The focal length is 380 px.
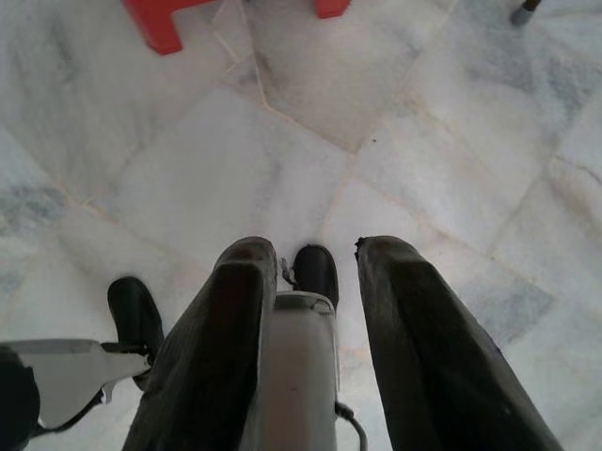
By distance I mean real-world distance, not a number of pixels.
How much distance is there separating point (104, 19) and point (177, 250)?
1.348 ft

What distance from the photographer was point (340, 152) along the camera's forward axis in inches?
24.97

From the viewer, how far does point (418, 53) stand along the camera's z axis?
2.062 feet

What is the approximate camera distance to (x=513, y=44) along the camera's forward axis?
0.63 meters

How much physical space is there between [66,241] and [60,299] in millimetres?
102

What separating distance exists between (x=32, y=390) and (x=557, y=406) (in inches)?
29.85

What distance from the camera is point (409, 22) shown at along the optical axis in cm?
62.8

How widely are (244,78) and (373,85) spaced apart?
218 millimetres

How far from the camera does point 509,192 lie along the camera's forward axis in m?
0.63

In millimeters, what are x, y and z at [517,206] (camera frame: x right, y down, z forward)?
(368, -28, 634)

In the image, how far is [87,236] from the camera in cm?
64.9

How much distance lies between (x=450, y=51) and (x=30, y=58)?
0.71 m

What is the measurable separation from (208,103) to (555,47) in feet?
1.93

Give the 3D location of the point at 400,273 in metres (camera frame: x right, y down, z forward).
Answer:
(0.020, 0.010, 0.073)

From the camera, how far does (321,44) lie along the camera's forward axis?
2.071 feet

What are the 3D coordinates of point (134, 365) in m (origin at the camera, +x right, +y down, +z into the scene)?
(-0.237, 0.204, 0.543)

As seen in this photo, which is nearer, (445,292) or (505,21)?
(445,292)

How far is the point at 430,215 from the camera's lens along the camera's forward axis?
634mm

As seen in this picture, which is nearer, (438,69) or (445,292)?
(445,292)

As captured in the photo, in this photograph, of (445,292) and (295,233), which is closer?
(445,292)

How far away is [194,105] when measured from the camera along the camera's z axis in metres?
0.64
